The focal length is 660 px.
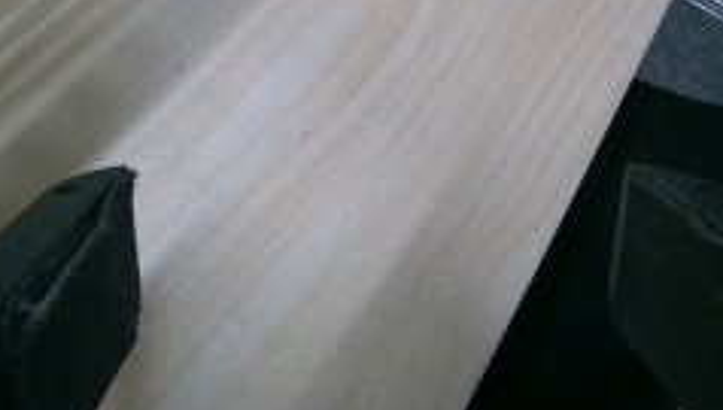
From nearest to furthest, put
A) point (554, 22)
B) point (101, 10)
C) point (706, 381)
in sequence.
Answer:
1. point (706, 381)
2. point (101, 10)
3. point (554, 22)

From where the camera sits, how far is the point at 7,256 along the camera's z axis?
0.219 feet

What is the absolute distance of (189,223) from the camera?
4.69 inches

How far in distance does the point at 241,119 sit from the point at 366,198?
29 millimetres

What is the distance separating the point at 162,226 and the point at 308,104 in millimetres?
39

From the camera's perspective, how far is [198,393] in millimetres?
108

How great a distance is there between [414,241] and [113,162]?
2.30 inches

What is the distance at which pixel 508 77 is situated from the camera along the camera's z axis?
0.150 metres

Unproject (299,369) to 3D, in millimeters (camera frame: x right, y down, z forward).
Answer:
(-11, 28, 113)

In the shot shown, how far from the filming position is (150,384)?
0.107 metres

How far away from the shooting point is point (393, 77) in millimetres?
142

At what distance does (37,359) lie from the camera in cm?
6.4

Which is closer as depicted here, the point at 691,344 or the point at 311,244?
the point at 691,344

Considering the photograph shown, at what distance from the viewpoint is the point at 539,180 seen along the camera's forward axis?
0.140m

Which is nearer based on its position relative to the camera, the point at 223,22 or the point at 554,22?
the point at 223,22

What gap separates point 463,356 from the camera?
0.397ft

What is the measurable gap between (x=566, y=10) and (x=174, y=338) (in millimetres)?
120

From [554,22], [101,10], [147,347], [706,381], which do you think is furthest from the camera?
[554,22]

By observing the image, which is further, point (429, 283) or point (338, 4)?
point (338, 4)

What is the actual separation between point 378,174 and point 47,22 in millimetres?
74

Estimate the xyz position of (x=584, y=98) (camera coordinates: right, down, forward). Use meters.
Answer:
(0.051, -0.024, 0.152)

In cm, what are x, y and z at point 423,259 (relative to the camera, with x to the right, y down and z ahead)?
(1.2, 1.0, 12.7)

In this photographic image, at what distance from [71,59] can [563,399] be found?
21.4 cm
